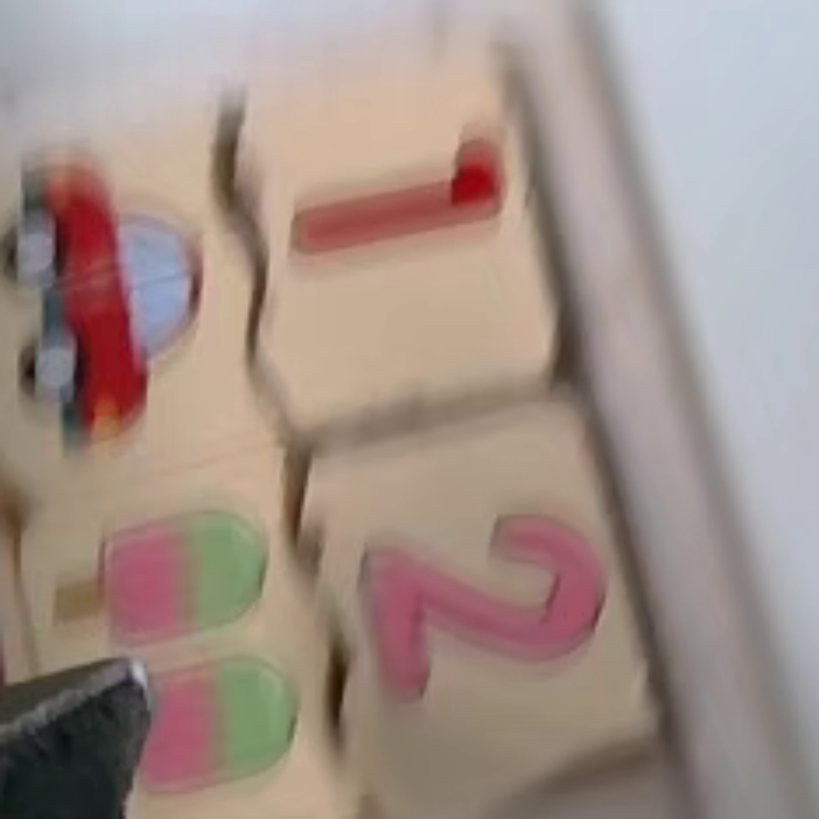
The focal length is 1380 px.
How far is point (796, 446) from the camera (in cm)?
13.1
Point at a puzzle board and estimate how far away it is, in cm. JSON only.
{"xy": [215, 390], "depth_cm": 13.3}
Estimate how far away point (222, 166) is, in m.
0.137
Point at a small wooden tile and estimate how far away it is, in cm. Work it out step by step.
Pixel: (470, 572)
Edge pixels: (428, 432), (518, 792)
Span in the image = √((518 − 428)² + (792 − 432)²) = 371 px
Real span ≈ 3.5 cm
Depth = focal length × real span / span in the image = 1380 × 3.5 / 371 = 13.0 cm
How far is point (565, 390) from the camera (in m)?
0.131
